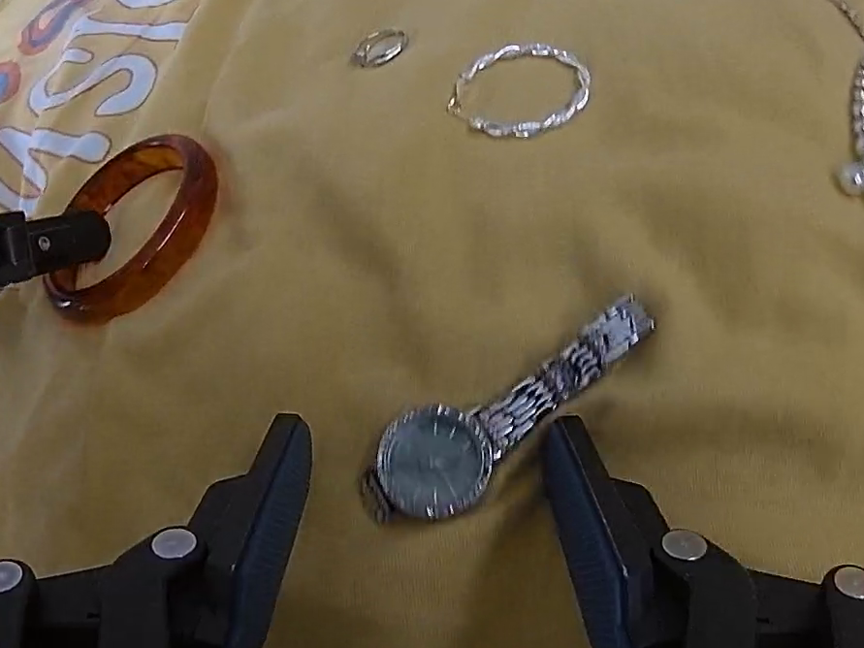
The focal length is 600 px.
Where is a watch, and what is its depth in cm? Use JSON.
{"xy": [490, 422], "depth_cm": 11.7}
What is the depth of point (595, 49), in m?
0.17
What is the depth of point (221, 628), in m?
0.06
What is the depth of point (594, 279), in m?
0.13
